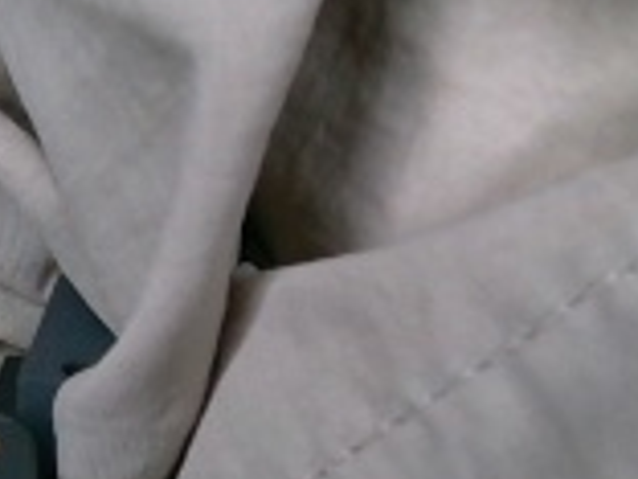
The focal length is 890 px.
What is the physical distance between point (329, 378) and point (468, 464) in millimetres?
13

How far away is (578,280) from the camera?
66mm

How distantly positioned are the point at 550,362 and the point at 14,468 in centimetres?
4.5

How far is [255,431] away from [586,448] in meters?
0.026

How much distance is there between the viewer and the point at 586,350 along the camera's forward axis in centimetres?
6.5

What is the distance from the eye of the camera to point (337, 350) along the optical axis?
72 millimetres

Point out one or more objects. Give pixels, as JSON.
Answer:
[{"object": "cloth", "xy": [496, 231]}]

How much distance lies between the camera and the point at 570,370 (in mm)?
65

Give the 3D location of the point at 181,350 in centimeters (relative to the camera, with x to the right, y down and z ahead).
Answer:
(-1.2, 1.0, 7.7)

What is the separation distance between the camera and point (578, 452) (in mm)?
63

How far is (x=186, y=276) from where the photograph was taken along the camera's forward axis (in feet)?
0.251

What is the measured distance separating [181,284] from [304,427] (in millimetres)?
17

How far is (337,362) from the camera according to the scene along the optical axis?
7.2 centimetres

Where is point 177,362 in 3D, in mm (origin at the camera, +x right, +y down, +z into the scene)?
(-12, 11, 77)

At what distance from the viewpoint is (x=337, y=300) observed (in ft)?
0.244
